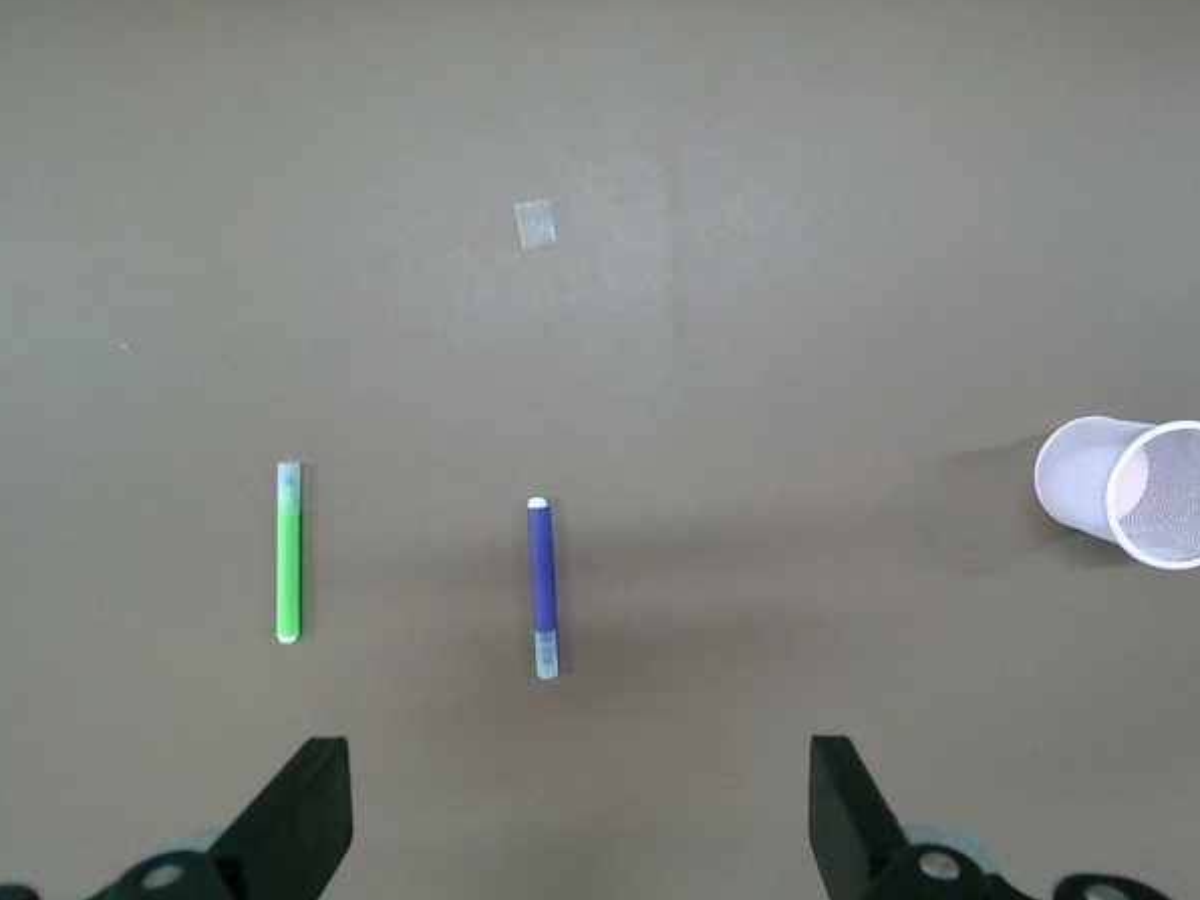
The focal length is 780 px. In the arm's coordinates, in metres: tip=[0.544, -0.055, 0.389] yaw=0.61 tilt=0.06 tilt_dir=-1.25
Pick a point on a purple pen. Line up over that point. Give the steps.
Purple pen: pixel (536, 510)
Where the gripper would land: (626, 465)
Error right in the image ~ -0.065 m
Error up in the image ~ -0.030 m
Image right, in the arm's axes = (cos(yaw), sin(yaw)) = (cos(0.61), sin(0.61)) = (0.820, 0.573)
Image up, in the arm's axes = (-sin(yaw), cos(yaw)) = (-0.573, 0.820)
Move = error right * image right + error up * image up = -0.065 * (0.820, 0.573) + (-0.030) * (-0.573, 0.820) = (-0.036, -0.062) m
Goal = tip + move = (0.544, -0.055) + (-0.036, -0.062) = (0.508, -0.117) m
Length of the move = sqrt((-0.036)**2 + (-0.062)**2) = 0.072 m
Lined up before moving (within 0.02 m)? 0.072 >= 0.02, so no
